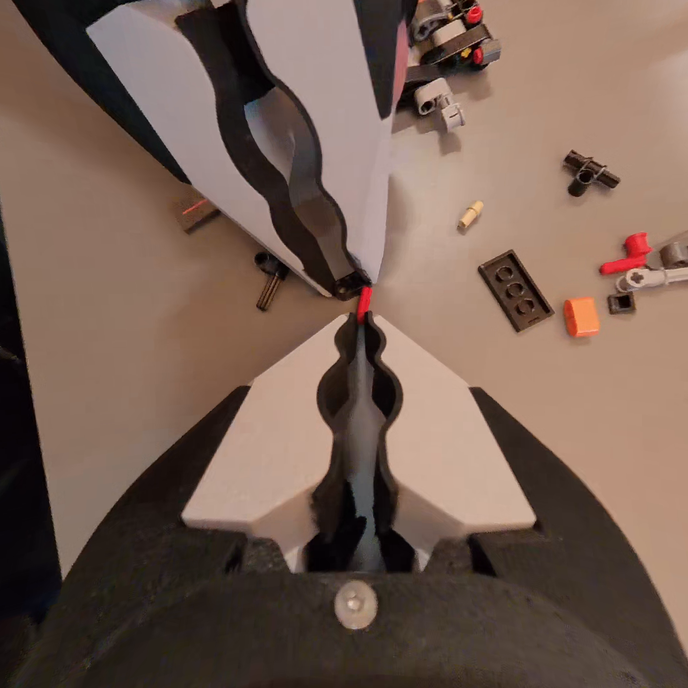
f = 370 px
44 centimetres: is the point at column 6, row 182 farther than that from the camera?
no
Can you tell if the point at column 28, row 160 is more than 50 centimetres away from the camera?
no
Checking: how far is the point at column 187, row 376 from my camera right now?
16.4 centimetres
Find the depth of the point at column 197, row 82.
9.9 centimetres
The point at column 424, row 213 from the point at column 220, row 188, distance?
8.7 centimetres
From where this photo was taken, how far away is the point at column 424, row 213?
16.3 centimetres
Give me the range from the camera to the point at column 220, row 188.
12.0 centimetres
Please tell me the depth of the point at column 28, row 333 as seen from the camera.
18.1 centimetres
